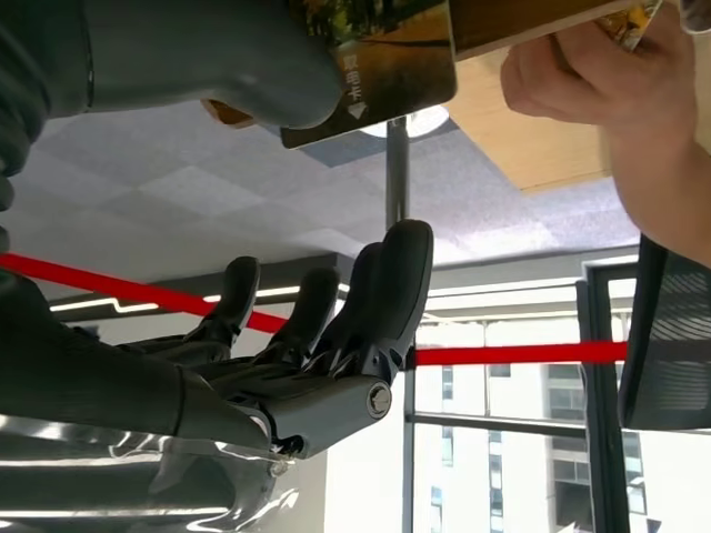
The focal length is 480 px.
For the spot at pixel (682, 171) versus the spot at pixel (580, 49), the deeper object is the spot at pixel (682, 171).
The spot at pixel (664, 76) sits 261 mm from the camera.
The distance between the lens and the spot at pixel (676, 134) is 311 mm.
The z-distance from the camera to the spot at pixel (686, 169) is 354 mm.
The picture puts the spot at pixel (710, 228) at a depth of 415 mm.
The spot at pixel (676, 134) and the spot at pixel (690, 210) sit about 112 mm from each other.
